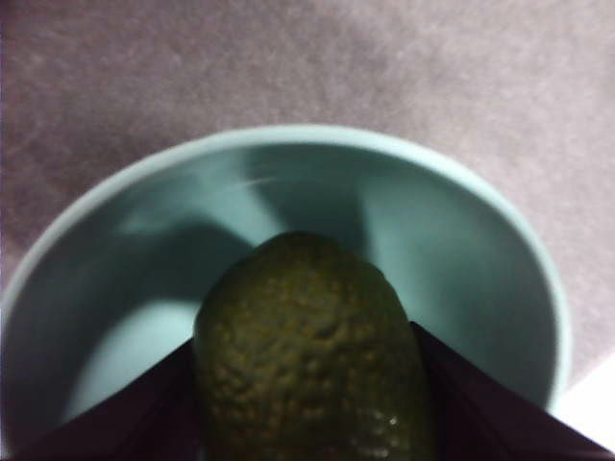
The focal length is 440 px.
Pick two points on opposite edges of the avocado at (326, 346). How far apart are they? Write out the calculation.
Physical size ≈ 5.0 cm
Endpoints: (193, 346), (417, 346)
Size in pixels = 417 - 193 = 224 px
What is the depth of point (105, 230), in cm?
11.9
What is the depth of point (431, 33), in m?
0.13
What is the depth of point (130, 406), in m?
0.08
